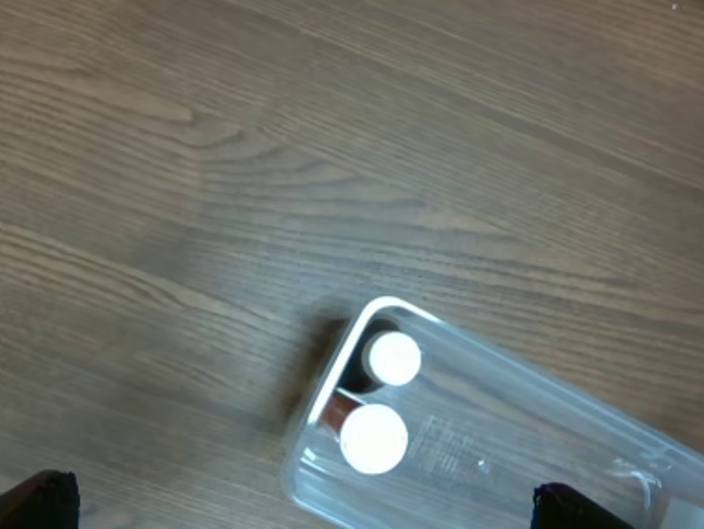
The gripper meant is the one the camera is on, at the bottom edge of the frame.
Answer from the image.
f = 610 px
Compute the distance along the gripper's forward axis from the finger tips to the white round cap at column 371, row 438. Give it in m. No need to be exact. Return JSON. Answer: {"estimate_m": 0.17}
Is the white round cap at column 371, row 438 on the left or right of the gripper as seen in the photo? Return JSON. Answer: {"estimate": "right"}
